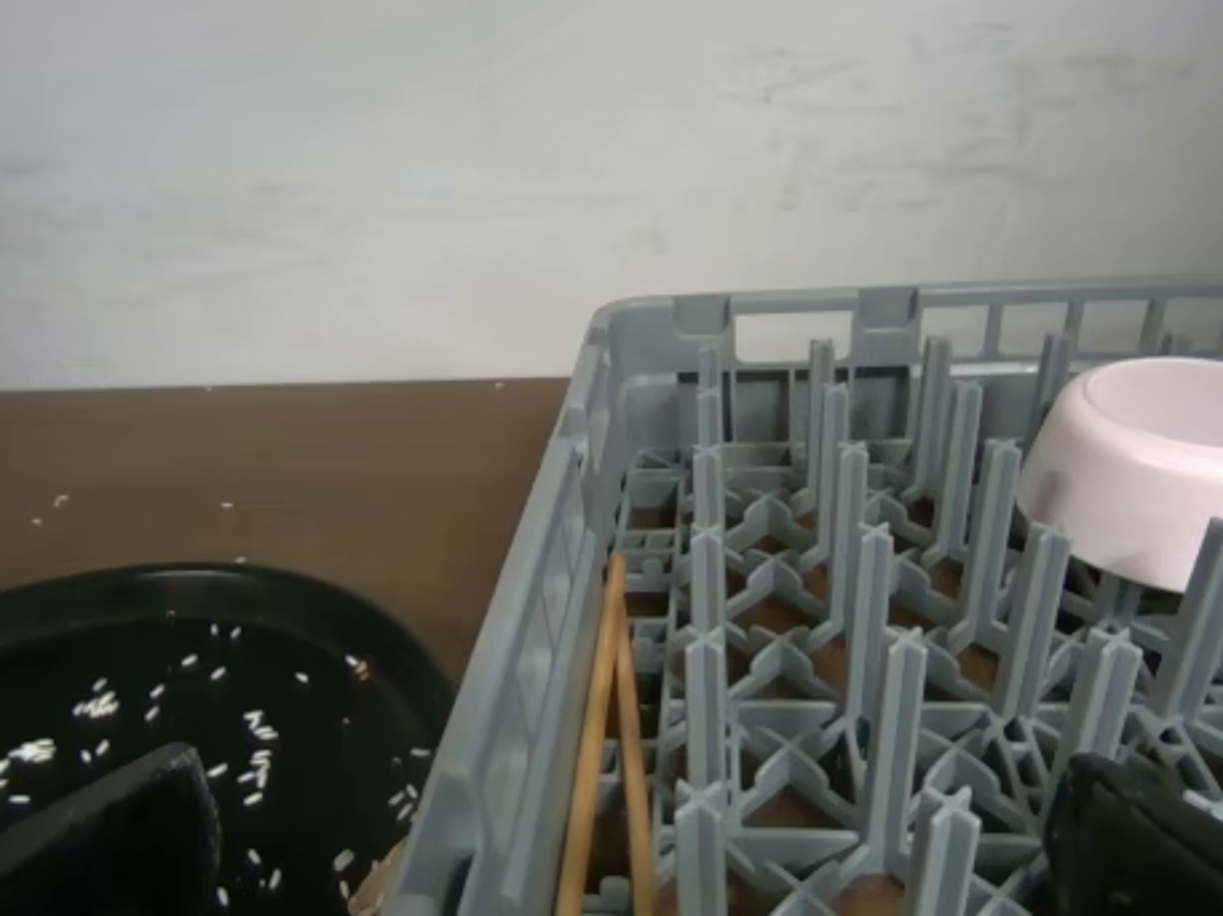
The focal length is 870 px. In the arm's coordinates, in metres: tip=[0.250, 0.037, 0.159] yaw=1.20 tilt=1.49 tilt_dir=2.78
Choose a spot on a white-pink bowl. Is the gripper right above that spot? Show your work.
White-pink bowl: pixel (1181, 440)
Where the gripper would land: below the image
Offset right in the image ≈ 0.189 m
Offset up in the image ≈ 0.204 m
Image right, in the arm's axes = (cos(yaw), sin(yaw)) = (cos(1.20), sin(1.20)) = (0.362, 0.932)
Image up, in the arm's axes = (-sin(yaw), cos(yaw)) = (-0.932, 0.362)
Move = offset right * image right + offset up * image up = 0.189 * (0.362, 0.932) + 0.204 * (-0.932, 0.362) = (-0.122, 0.250) m
Target = tip + move = (0.250, 0.037) + (-0.122, 0.250) = (0.128, 0.287) m
Distance to move = sqrt((-0.122)^2 + 0.250^2) = 0.278 m
Lined up (within 0.02 m)? 0.278 >= 0.02, so no
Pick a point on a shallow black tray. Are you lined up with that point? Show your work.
Shallow black tray: pixel (22, 649)
Where the gripper would land: below the image
Offset right in the image ≈ -0.294 m
Offset up in the image ≈ 0.242 m
Image right, in the arm's axes = (cos(yaw), sin(yaw)) = (cos(1.20), sin(1.20)) = (0.362, 0.932)
Image up, in the arm's axes = (-sin(yaw), cos(yaw)) = (-0.932, 0.362)
Move = offset right * image right + offset up * image up = -0.294 * (0.362, 0.932) + 0.242 * (-0.932, 0.362) = (-0.332, -0.186) m
Target = tip + move = (0.250, 0.037) + (-0.332, -0.186) = (-0.082, -0.149) m
Distance to move = sqrt((-0.332)^2 + (-0.186)^2) = 0.381 m
Lined up (within 0.02 m)? 0.381 >= 0.02, so no
